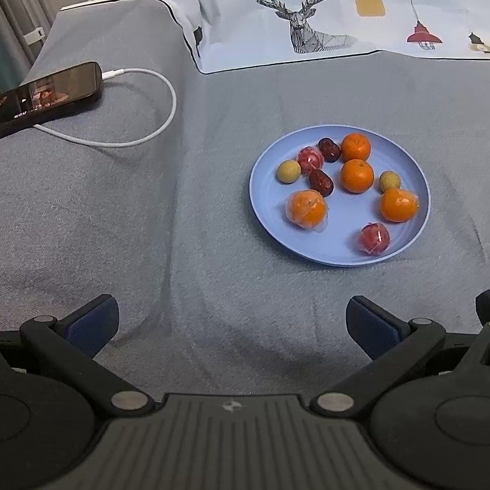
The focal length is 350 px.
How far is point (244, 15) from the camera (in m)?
0.605
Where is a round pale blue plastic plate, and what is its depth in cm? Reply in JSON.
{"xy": [335, 244], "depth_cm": 34.2}
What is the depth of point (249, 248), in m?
0.359
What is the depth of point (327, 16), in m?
0.596
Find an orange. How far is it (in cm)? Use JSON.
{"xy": [356, 176], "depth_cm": 36.1}
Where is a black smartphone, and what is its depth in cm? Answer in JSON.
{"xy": [50, 98], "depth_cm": 28.9}
